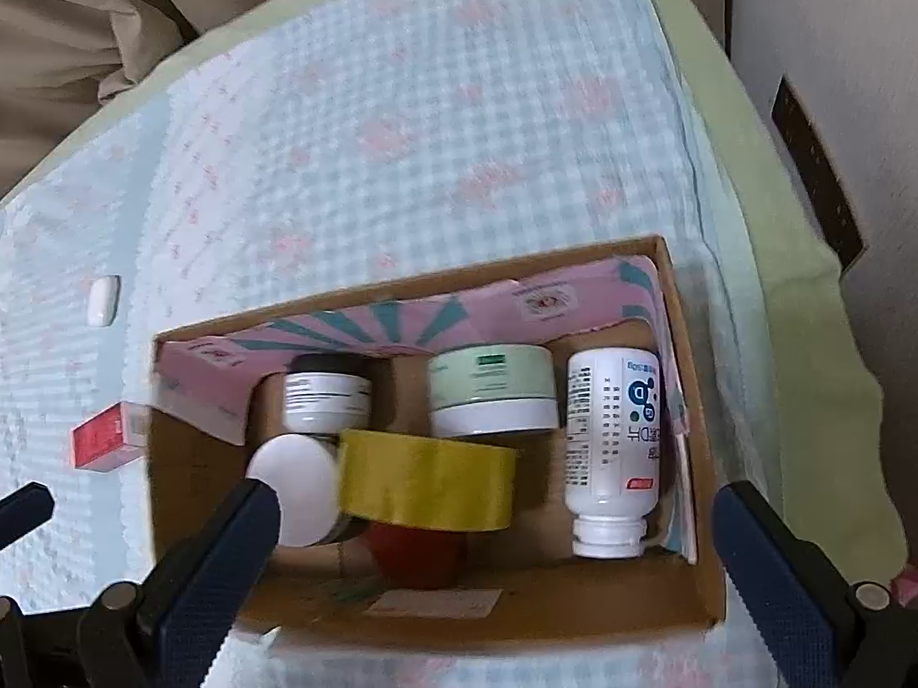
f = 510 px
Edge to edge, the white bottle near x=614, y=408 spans 5 cm.
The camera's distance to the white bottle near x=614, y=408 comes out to 24 cm.
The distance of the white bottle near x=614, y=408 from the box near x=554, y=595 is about 10 cm.
